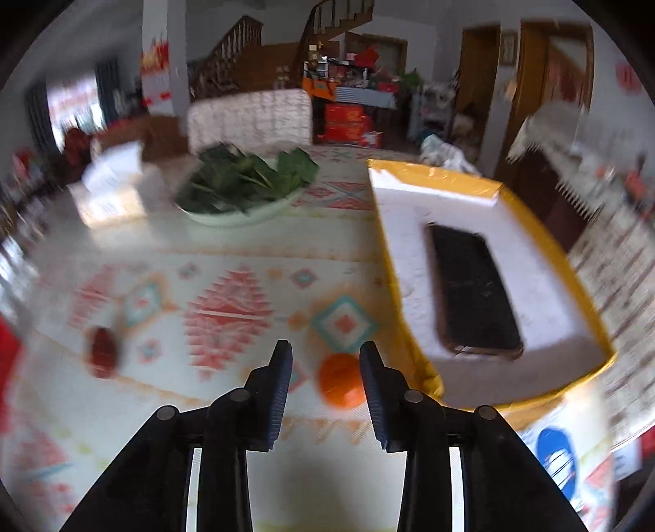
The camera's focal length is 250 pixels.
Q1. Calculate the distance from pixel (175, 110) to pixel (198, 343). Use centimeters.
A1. 272.7 centimeters

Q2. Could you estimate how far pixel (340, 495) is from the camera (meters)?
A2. 0.103 meters

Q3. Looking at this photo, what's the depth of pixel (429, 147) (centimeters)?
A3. 40.3 centimeters

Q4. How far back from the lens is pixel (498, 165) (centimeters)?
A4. 188.6 centimeters

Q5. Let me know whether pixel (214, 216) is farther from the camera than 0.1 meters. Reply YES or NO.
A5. YES

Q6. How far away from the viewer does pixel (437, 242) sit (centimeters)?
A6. 23.6 centimeters

